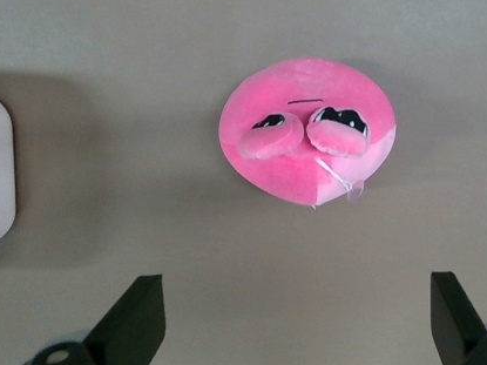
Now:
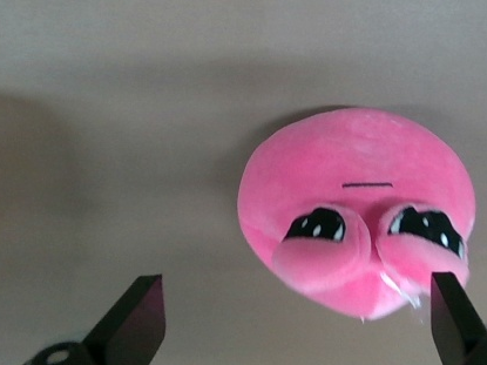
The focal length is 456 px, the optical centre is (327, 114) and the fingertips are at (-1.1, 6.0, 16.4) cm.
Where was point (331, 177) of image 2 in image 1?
[280, 98]
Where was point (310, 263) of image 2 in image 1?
[258, 138]
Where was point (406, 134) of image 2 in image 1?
[336, 70]
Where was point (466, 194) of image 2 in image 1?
[383, 111]
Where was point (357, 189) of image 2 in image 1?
[297, 104]
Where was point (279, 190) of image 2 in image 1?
[245, 112]
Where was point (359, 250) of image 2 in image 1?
[292, 130]
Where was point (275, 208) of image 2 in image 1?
[242, 125]
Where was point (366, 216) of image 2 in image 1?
[302, 117]
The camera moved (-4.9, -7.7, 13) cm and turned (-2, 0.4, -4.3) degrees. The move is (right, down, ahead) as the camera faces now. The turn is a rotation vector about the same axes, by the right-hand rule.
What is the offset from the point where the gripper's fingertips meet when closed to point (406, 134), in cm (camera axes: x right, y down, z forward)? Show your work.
Match in image 1: (336, 70)
Lens distortion: small
With the camera's turn undone = (336, 70) rotated by (2, -0.4, 4.3) degrees = (337, 55)
Parallax in y = 55 - 134 = -79 px
Pixels from centre = 55 - 114 = -59 px
Depth = (focal length * move down - pixels from centre * move ahead) / parallax = (456 * (-7.7) - (-59) * 13) / (-79) = (-3511.2 - (-767)) / (-79) = -2744.2 / (-79) = 34.7 cm
Right of the camera = (x - centre x) * depth / focal length = (406 - 327) * 34.7 / 456 = 6.0 cm
Down from the camera = (y - centre y) * depth / focal length = (134 - 114) * 34.7 / 456 = 1.5 cm
From the fingertips = (right, down, depth) - fingertips = (6.0, 1.5, 34.7) - (-1.1, 6.0, 16.4) = (7.1, -4.5, 18.3) cm
Between the fingers? no
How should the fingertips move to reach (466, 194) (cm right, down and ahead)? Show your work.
Match in image 1: (383, 111)
Lens distortion: small
With the camera's turn undone = (383, 111) rotated by (2, -0.4, 4.3) degrees = (380, 99)
Parallax in y = 99 - 194 = -95 px
Pixels from centre = 99 - 114 = -15 px
Depth = (focal length * move down - pixels from centre * move ahead) / parallax = (456 * (-7.7) - (-15) * 13) / (-95) = (-3511.2 - (-195)) / (-95) = -3316.2 / (-95) = 34.9 cm
Right of the camera = (x - centre x) * depth / focal length = (466 - 327) * 34.9 / 456 = 10.6 cm
Down from the camera = (y - centre y) * depth / focal length = (194 - 114) * 34.9 / 456 = 6.1 cm
From the fingertips = (right, down, depth) - fingertips = (10.6, 6.1, 34.9) - (-1.1, 6.0, 16.4) = (11.7, 0.1, 18.5) cm
Between the fingers? no
